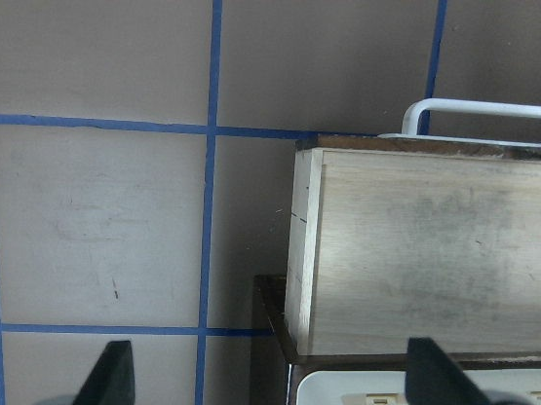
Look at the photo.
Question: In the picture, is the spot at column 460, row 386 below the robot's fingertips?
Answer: yes

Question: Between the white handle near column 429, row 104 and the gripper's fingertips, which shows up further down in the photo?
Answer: the gripper's fingertips

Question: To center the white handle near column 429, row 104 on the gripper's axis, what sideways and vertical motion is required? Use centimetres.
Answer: right 13.4 centimetres and up 9.5 centimetres

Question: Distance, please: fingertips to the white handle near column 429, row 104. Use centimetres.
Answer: 27.8 centimetres

